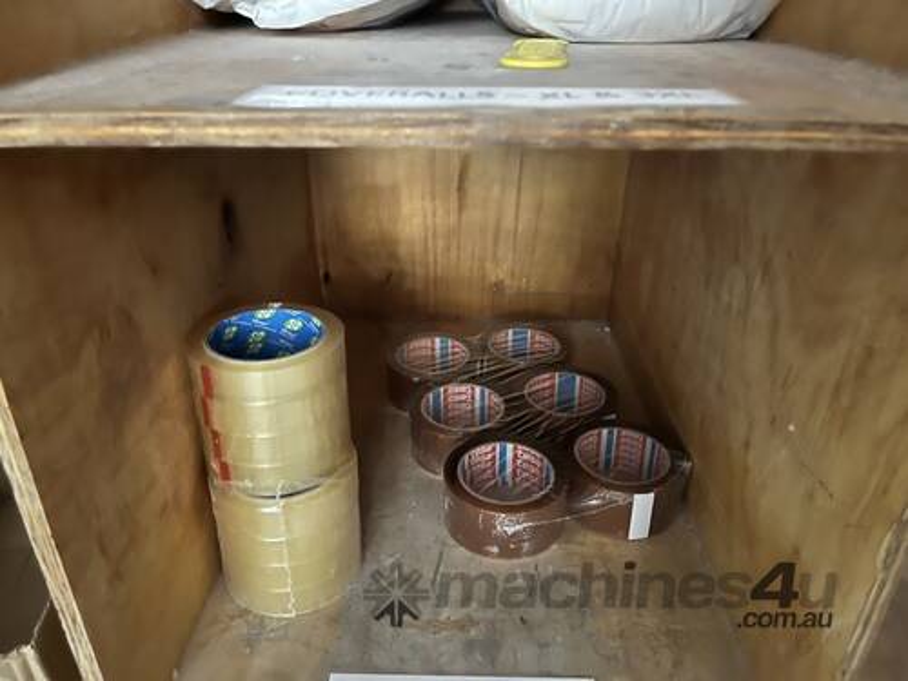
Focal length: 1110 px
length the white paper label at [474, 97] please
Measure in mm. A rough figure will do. Approximately 249 millimetres.
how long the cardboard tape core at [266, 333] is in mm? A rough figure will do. Approximately 81 millimetres.
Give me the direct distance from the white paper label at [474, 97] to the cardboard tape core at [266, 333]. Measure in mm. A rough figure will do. Approximately 279 millimetres.
